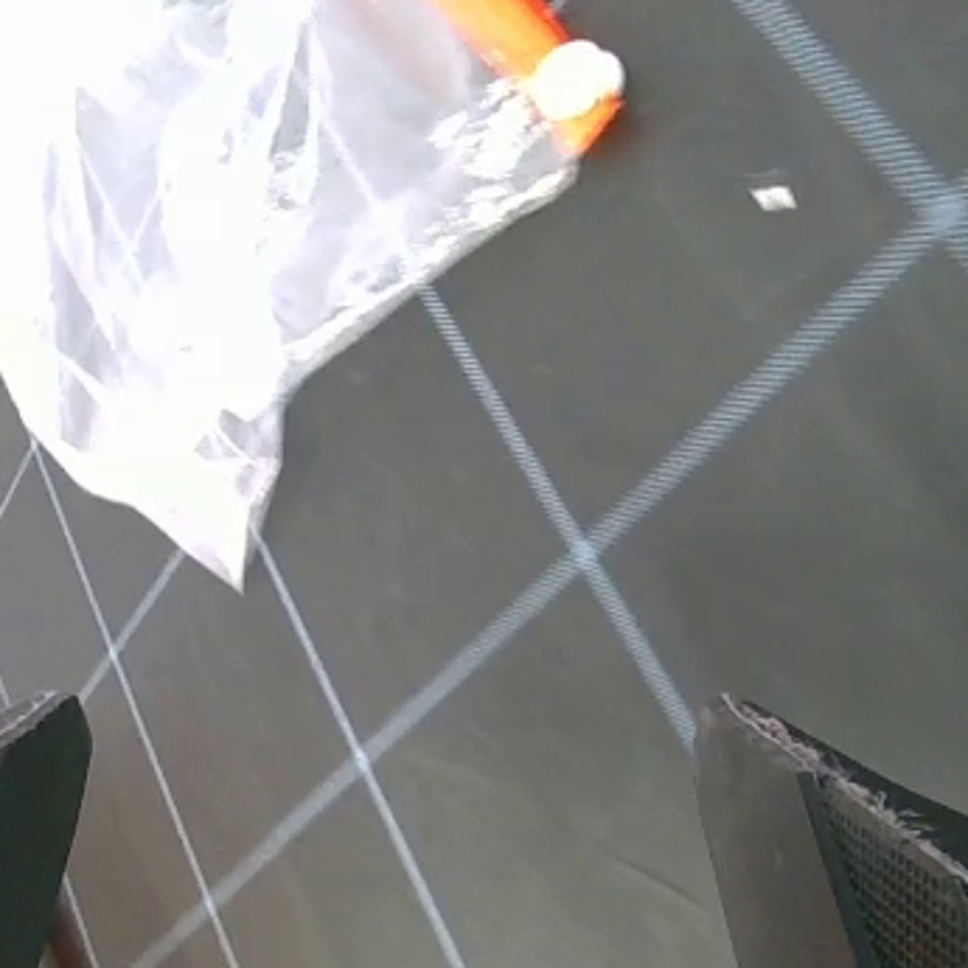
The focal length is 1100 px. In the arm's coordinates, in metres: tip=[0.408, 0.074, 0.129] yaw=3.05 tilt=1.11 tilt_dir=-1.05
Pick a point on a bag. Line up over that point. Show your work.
Bag: pixel (304, 113)
Going straight down, the gripper lands at: (820, 675)
Gap right in the picture: about -0.163 m
Gap up in the picture: about 0.156 m
Picture right, in the arm's axes = (cos(yaw), sin(yaw)) = (cos(3.05), sin(3.05)) = (-0.996, 0.091)
Picture up, in the arm's axes = (-sin(yaw), cos(yaw)) = (-0.091, -0.996)
Move = gap right * picture right + gap up * picture up = -0.163 * (-0.996, 0.091) + 0.156 * (-0.091, -0.996) = (0.148, -0.170) m
Goal = tip + move = (0.408, 0.074) + (0.148, -0.170) = (0.556, -0.096) m
Distance to move = sqrt(0.148^2 + (-0.170)^2) = 0.225 m
Lined up already (within 0.02 m)? 0.225 >= 0.02, so no
